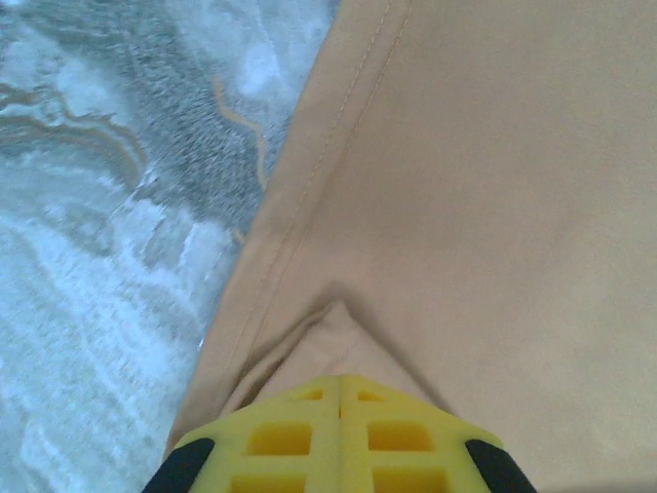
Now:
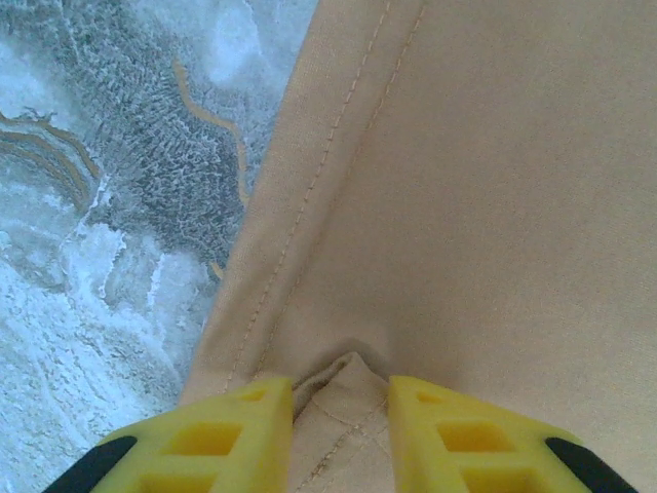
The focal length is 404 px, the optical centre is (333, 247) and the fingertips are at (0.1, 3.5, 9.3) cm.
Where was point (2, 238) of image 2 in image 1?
[58, 212]
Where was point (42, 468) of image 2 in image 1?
[73, 414]
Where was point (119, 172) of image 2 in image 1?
[164, 159]
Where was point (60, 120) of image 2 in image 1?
[118, 119]
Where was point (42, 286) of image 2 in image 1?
[90, 251]
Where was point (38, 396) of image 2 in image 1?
[76, 348]
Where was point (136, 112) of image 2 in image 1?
[181, 114]
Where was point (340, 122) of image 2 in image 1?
[336, 125]
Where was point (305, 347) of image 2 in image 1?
[301, 293]
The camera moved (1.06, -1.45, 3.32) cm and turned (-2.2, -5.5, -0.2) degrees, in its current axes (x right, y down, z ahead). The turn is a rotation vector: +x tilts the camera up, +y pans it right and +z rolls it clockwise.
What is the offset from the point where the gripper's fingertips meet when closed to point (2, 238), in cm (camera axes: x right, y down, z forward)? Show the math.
Match in image 1: (58, 212)
Lens distortion: small
Corrected for the turn = (58, 212) rotated by (2.2, 5.5, 0.2) degrees = (111, 198)
Shift in x = 111 - 2 = 109 px
Pixels from centre = 111 - 333 = -222 px
Depth = (focal length * move right - pixels from centre * move ahead) / shift = (404 * 1.06 - (-222) * 3.32) / 109 = (428.24 - (-737.04)) / 109 = 1165.28 / 109 = 10.7 cm
Right of the camera = (x - centre x) * depth / focal length = (2 - 333) * 10.7 / 404 = -8.8 cm
Down from the camera = (y - centre y) * depth / focal length = (238 - 247) * 10.7 / 404 = -0.2 cm
Offset = (right, down, depth) - fingertips = (-8.8, -0.2, 10.7) - (0.1, 3.5, 9.3) = (-8.9, -3.7, 1.4) cm
If I closed now, would that point be between the fingertips? no
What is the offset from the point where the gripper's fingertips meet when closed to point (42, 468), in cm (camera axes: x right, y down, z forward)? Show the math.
Match in image 1: (73, 414)
Lens distortion: small
Corrected for the turn = (73, 414) rotated by (2.2, 5.5, 0.2) degrees = (127, 387)
Shift in x = 127 - 42 = 85 px
Pixels from centre = 127 - 333 = -206 px
Depth = (focal length * move right - pixels from centre * move ahead) / shift = (404 * 1.06 - (-206) * 3.32) / 85 = (428.24 - (-683.92)) / 85 = 1112.16 / 85 = 13.1 cm
Right of the camera ~ -9.6 cm
Down from the camera ~ 7.3 cm
Offset = (right, down, depth) - fingertips = (-9.6, 7.3, 13.1) - (0.1, 3.5, 9.3) = (-9.7, 3.8, 3.8) cm
If I closed now, would that point be between the fingertips? no
